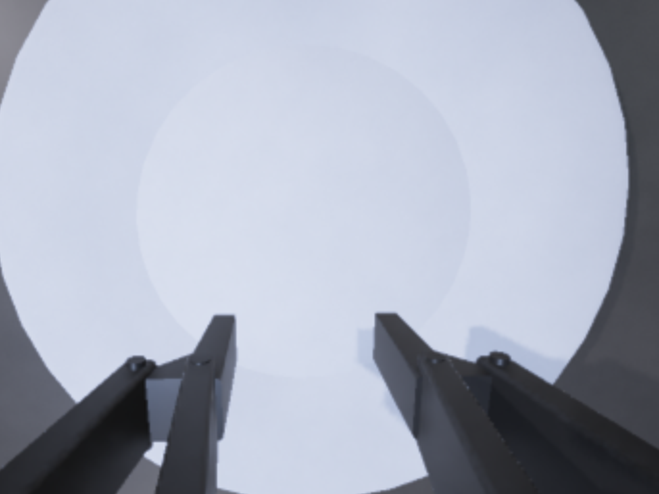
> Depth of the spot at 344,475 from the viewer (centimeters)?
21.1
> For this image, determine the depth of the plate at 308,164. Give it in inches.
7.7
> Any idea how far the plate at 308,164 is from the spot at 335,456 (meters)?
0.138
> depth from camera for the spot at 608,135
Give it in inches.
7.6
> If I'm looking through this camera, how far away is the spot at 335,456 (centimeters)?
21.2
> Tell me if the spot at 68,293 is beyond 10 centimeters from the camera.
Yes
